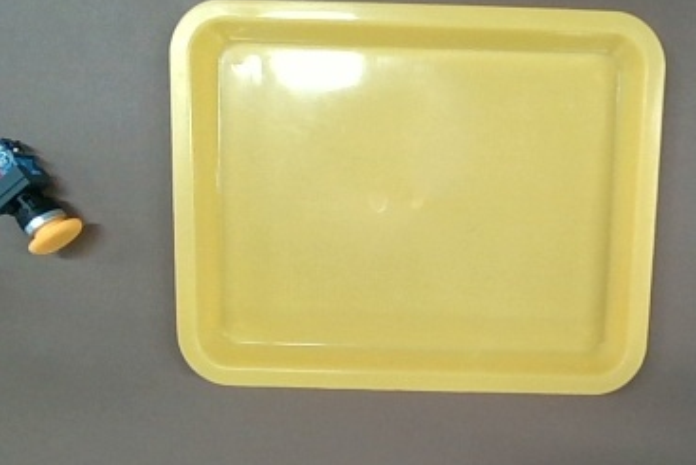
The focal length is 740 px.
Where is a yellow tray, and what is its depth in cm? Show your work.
Location: (418, 185)
Edges: (175, 190), (654, 203)
Apparent size = √((654 - 175)² + (203 - 190)²) = 479 px
Real size ≈ 33.2 cm
Distance = focal length · real size / apparent size = 740 · 33.2 / 479 = 51.3 cm
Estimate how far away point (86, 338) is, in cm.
54.7
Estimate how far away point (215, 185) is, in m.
0.53
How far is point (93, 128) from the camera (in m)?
0.52
